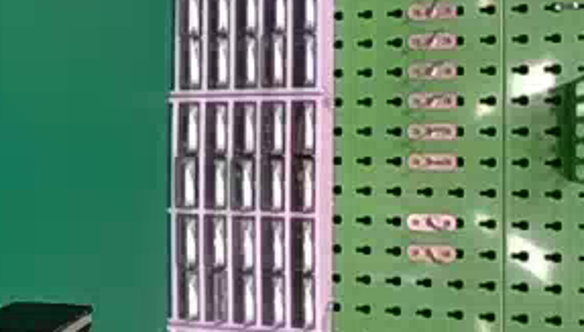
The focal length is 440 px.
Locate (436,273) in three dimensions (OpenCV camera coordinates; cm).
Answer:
(23.6, 17.5, 71.8)

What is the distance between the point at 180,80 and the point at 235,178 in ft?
0.541

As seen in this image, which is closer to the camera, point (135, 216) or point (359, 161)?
point (135, 216)

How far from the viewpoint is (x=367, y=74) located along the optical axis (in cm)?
75.6

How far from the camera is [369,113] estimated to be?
2.409 ft

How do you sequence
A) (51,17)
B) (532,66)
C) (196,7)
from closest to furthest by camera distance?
(51,17), (196,7), (532,66)

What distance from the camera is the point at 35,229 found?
40.6 centimetres

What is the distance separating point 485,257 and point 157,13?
2.067 ft

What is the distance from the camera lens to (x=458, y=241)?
709mm

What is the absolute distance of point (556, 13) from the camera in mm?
670

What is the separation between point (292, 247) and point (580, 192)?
460 mm

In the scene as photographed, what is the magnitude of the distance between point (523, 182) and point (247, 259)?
0.447m

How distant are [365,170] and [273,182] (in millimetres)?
194

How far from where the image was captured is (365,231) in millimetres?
740

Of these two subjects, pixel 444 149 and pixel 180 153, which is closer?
pixel 180 153

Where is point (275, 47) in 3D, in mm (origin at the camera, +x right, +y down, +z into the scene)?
(-22, -165, 605)

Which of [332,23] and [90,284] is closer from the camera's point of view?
[90,284]

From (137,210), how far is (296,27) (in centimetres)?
32.4

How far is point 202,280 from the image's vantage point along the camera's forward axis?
24.94 inches

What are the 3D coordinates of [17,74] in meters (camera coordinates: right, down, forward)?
(-0.234, -0.078, 0.375)

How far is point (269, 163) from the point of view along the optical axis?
61.5 centimetres

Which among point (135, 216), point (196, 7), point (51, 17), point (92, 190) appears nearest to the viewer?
point (51, 17)

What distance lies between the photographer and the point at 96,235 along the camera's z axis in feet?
1.601
